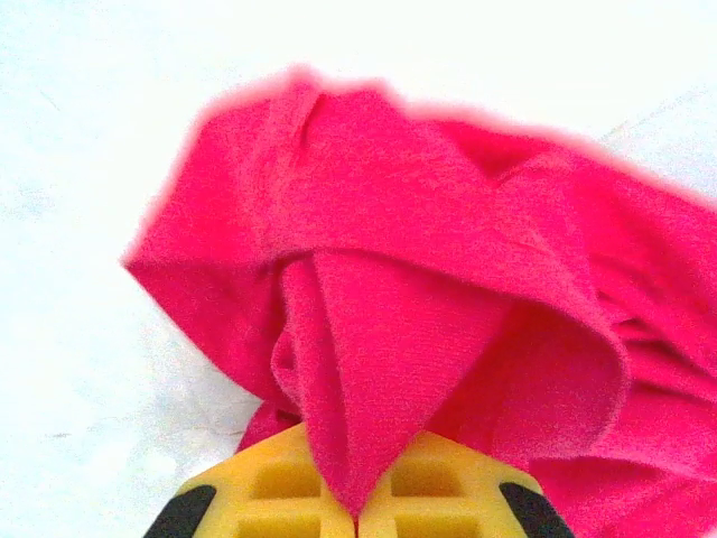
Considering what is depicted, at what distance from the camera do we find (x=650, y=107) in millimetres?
205

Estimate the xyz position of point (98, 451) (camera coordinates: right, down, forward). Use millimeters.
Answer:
(-103, 73, 177)

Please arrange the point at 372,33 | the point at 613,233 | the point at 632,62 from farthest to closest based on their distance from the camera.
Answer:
the point at 632,62 > the point at 372,33 > the point at 613,233

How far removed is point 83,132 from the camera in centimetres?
16.6

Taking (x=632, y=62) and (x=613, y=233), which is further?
(x=632, y=62)

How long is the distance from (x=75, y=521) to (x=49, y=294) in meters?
0.094

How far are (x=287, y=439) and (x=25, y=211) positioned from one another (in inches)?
5.99

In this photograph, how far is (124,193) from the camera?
17.0 cm

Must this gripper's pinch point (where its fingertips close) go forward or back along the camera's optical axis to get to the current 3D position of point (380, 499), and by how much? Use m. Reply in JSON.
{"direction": "back", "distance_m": 0.033}

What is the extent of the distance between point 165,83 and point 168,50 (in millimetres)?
12

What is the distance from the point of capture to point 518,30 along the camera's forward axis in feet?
0.626

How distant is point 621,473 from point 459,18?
0.194 m

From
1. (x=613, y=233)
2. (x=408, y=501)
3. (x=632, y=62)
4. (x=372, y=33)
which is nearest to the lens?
(x=408, y=501)

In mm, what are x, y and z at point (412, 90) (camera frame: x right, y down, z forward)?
(26, -76, 185)

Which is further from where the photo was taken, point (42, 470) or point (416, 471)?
point (42, 470)

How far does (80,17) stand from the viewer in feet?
0.531

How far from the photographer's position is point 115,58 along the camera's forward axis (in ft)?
0.542

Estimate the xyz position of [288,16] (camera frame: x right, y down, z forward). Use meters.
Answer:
(-0.025, -0.101, 0.174)

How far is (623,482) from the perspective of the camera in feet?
0.544

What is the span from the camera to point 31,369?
0.170 meters

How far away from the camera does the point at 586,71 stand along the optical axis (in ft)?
0.649

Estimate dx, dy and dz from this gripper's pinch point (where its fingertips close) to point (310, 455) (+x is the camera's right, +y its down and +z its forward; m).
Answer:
(-0.008, -0.005, -0.021)

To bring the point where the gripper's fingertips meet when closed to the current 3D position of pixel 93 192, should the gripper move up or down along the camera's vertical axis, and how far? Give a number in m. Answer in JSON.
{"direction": "up", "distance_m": 0.065}

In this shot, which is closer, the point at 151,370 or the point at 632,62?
the point at 151,370

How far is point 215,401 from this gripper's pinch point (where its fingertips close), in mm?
109

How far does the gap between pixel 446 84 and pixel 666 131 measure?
0.112 m

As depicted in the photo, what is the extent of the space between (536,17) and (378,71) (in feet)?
0.250
